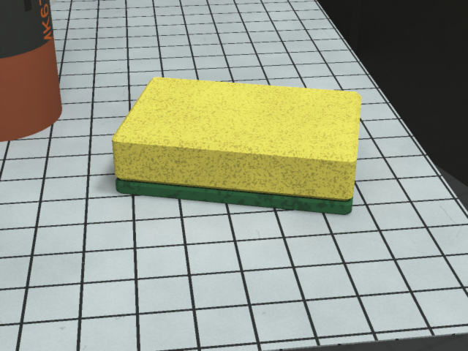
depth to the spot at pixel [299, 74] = 0.43 metres
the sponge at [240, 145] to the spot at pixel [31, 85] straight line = 0.11 metres
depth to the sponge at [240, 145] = 0.30 metres
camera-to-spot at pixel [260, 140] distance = 0.30 metres
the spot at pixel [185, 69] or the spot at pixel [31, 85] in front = the spot at pixel [31, 85]
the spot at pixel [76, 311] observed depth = 0.26 metres
